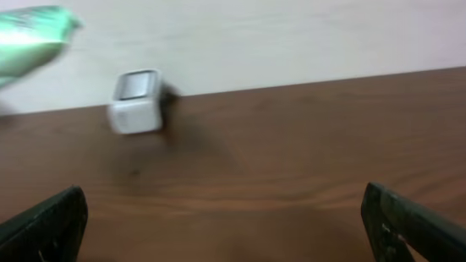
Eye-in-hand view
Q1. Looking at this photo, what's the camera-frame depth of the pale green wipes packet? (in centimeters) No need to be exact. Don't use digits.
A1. Eighteen centimetres.

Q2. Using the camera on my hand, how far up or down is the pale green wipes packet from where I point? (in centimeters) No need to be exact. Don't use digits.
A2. Up four centimetres.

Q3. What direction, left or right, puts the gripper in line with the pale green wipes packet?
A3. Left.

